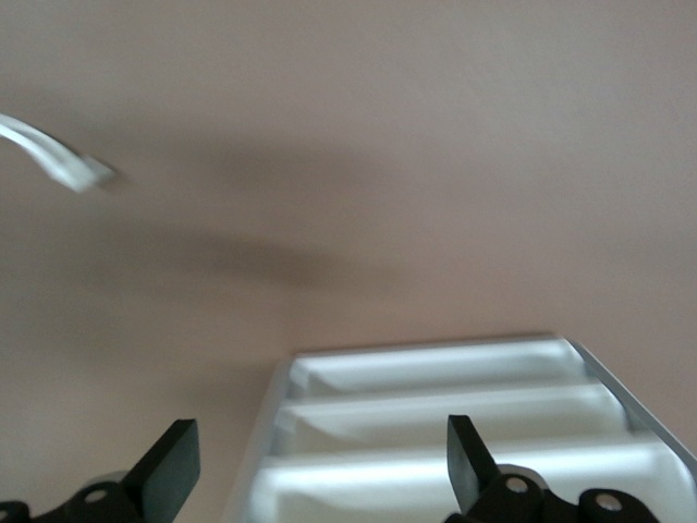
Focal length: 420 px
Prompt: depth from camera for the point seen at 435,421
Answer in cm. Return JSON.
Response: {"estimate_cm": 32.7}

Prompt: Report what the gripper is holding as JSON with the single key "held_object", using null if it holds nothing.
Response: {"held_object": null}

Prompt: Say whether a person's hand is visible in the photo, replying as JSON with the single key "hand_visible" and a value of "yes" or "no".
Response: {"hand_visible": "no"}

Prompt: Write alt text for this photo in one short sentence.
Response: Two black gripper fingers in front of a pale, ridged panel with a grey rim, against a plain beige-brown surface.

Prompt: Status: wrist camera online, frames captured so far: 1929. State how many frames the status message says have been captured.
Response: 1929 frames

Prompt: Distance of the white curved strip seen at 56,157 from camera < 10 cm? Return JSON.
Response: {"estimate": false}

